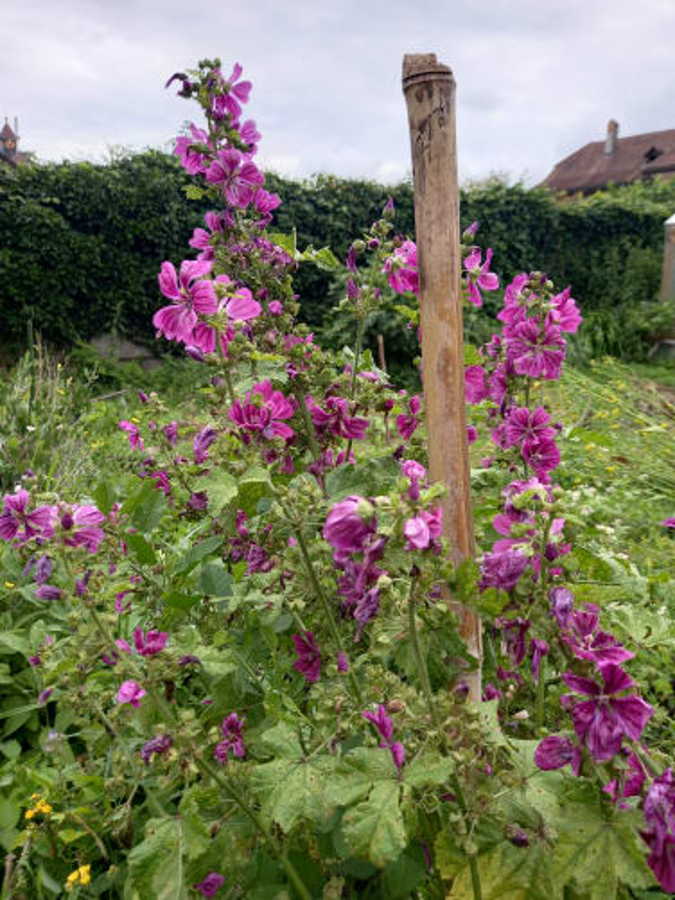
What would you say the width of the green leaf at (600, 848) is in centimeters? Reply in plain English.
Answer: The width across the green leaf at (600, 848) works out to 9.1 centimetres.
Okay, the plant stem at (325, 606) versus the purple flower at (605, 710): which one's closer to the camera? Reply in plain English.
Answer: Out of the plant stem at (325, 606) and the purple flower at (605, 710), closest to the camera is the purple flower.
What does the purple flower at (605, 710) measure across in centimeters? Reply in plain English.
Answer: The purple flower at (605, 710) measures 7.5 centimetres across.
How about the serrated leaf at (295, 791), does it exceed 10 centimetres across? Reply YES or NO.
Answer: NO
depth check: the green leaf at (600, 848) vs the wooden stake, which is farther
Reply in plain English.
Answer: For the green leaf at (600, 848) versus the wooden stake, the deeper object is the wooden stake.
